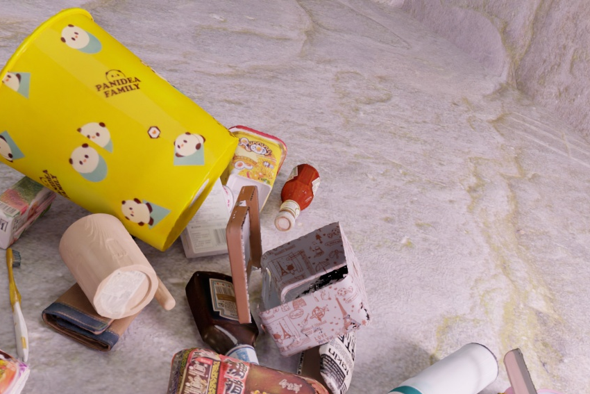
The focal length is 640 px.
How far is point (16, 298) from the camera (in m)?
0.74
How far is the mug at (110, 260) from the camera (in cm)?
76.8
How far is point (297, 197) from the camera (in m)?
1.12
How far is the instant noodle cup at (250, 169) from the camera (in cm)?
111.4
